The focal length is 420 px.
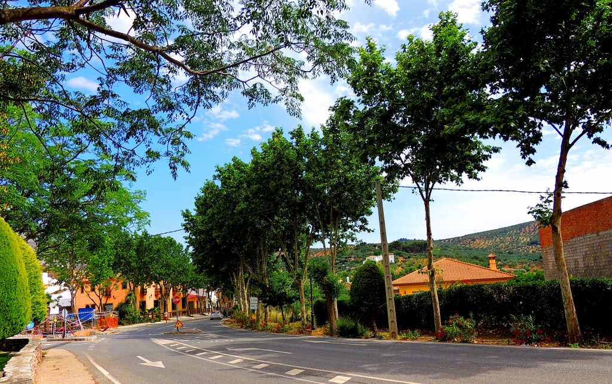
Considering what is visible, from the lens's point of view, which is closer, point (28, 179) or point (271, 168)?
point (28, 179)

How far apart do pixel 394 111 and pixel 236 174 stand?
13.3 metres

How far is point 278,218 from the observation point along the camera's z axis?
26875mm

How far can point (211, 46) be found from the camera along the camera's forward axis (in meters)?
10.4

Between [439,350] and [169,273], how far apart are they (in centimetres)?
5291

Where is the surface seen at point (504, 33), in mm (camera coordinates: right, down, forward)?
(5474, -4392, 11469)

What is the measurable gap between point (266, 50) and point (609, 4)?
29.0 feet

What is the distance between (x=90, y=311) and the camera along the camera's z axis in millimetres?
36219

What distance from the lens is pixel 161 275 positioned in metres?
57.8

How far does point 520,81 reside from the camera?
12.5 meters

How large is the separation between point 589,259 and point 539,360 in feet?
39.9

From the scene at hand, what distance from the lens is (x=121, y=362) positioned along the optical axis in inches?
545

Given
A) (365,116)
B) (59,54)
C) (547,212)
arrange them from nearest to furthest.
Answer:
1. (59,54)
2. (547,212)
3. (365,116)

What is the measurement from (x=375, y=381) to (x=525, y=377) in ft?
8.66

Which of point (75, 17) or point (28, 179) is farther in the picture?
point (28, 179)

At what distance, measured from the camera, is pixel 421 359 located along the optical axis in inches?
400

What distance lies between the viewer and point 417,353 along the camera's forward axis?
11.5m

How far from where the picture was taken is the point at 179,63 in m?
9.26

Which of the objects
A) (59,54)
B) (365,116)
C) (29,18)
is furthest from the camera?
(365,116)

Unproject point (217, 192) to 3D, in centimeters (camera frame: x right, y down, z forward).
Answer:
(-619, 0, 2897)

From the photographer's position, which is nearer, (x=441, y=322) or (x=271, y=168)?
(x=441, y=322)

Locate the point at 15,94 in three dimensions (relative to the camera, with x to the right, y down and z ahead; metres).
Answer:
(-7.30, -2.45, 10.42)

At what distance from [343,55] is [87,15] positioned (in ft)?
20.4
